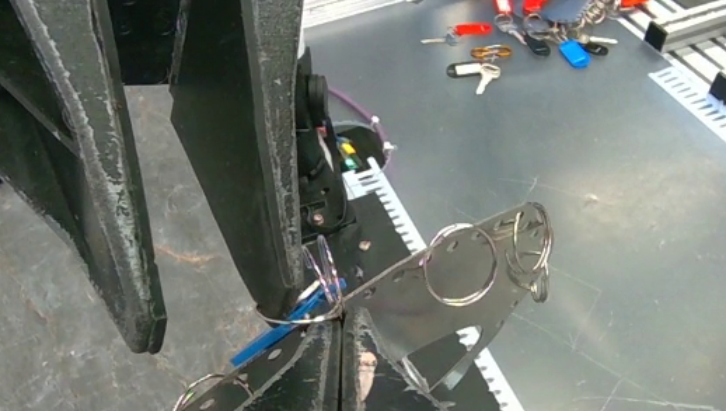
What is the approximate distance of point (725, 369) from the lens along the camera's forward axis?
461 mm

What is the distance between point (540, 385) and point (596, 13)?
1.697ft

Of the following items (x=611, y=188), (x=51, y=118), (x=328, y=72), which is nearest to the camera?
(x=51, y=118)

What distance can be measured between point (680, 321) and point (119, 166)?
0.502 m

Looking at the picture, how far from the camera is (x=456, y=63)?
2.433ft

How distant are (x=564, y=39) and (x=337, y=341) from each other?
28.43 inches

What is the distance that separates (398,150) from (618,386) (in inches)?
12.48

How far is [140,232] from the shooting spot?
100 millimetres

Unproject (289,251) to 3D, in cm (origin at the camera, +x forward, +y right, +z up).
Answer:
(11.8, -1.4, -0.9)

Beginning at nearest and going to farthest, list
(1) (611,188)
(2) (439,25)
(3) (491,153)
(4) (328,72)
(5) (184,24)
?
(5) (184,24) < (1) (611,188) < (3) (491,153) < (4) (328,72) < (2) (439,25)

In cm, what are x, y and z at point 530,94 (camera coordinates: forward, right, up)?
(69.9, 18.9, 12.4)

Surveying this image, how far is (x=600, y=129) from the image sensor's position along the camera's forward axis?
2.139 ft

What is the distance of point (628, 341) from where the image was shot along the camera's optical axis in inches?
18.99

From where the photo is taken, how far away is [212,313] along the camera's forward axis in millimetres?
528

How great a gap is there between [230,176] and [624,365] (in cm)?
43.2

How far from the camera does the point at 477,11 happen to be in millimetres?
824

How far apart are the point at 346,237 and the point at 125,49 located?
42.5 centimetres

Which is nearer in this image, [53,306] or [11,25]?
[11,25]

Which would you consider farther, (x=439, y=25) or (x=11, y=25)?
(x=439, y=25)

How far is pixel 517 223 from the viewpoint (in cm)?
17.3

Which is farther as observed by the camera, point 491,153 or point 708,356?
point 491,153

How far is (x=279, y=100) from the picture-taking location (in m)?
0.118

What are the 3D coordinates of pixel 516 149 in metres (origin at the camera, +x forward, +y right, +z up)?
(0.641, 0.159, 0.058)
